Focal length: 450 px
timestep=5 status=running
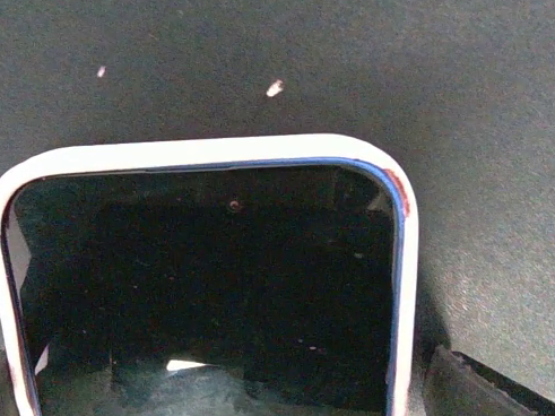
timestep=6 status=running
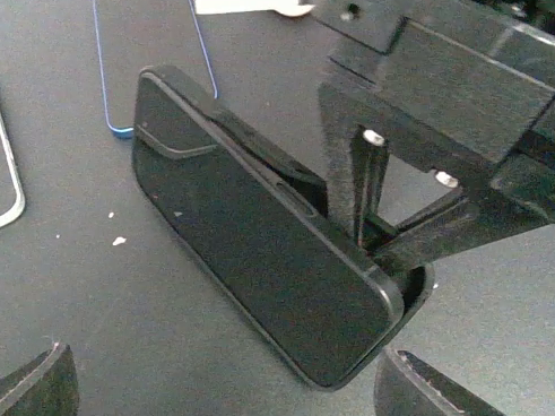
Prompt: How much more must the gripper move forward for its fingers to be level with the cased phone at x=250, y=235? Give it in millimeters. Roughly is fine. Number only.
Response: 87

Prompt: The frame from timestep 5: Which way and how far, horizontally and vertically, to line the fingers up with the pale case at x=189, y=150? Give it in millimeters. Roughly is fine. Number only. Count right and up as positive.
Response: [-7, +47]

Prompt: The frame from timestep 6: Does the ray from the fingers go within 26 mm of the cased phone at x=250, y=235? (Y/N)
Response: Y.

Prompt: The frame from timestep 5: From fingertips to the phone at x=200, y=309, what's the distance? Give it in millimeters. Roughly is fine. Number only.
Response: 18

